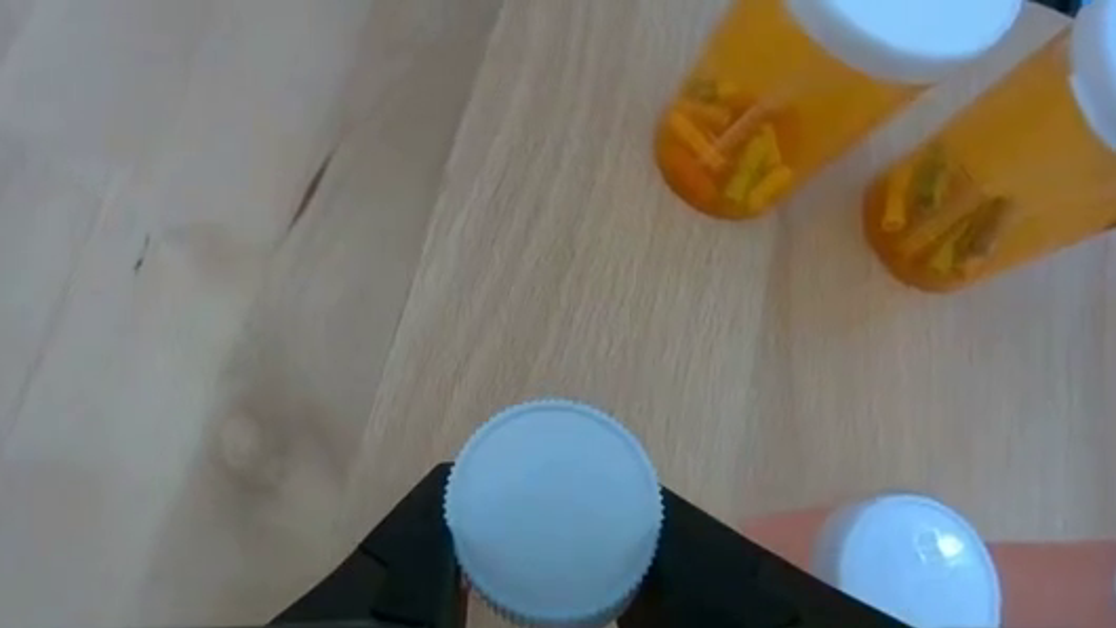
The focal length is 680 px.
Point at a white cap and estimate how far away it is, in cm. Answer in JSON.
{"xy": [552, 502], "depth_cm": 8.2}
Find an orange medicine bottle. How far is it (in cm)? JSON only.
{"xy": [1026, 175], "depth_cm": 14.2}
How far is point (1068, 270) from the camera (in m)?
0.192
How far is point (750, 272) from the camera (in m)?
0.176
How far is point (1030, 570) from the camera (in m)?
0.126
